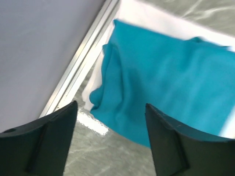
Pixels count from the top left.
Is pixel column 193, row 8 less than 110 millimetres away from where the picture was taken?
No.
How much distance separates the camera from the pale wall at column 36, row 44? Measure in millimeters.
165
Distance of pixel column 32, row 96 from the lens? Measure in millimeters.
222
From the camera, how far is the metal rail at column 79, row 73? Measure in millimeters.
278
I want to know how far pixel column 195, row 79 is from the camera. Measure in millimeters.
227
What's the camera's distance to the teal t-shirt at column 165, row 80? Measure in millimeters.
227
